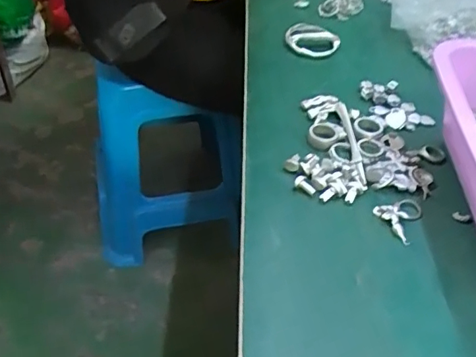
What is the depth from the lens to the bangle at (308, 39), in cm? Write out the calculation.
Opposite edges: (285, 33), (339, 46)
True span parallel to the image plane ≈ 6.3 cm
Apparent span = √((339 - 285)² + (46 - 33)²) = 56 px
Focal length ≈ 490 px
Distance = focal length · true span / apparent span = 490 · 6.3 / 56 = 55.1 cm
